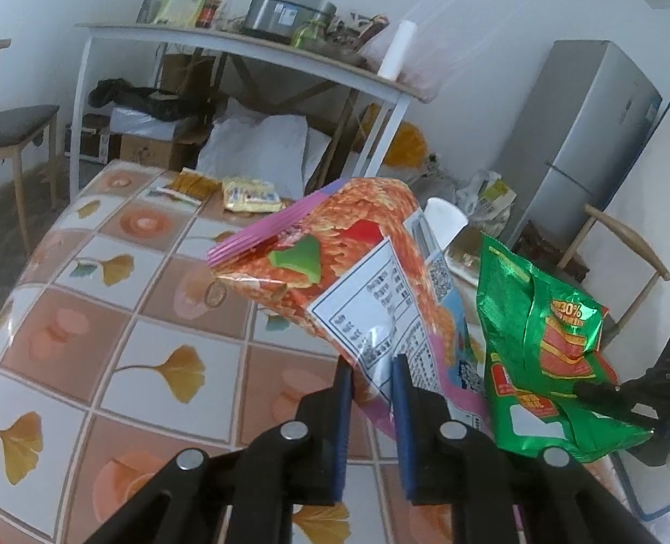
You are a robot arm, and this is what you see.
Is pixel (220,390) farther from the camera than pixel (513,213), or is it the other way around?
pixel (513,213)
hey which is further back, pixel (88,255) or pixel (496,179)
pixel (496,179)
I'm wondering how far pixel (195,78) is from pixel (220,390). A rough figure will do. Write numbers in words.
one hundred eighty-three centimetres
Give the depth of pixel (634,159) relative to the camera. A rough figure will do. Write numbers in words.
one hundred thirty centimetres
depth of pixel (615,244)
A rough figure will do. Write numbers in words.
one hundred twenty-eight centimetres
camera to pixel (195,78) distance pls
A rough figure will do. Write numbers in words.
one hundred forty-nine centimetres
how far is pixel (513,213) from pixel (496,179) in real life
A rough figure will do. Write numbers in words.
twenty-nine centimetres
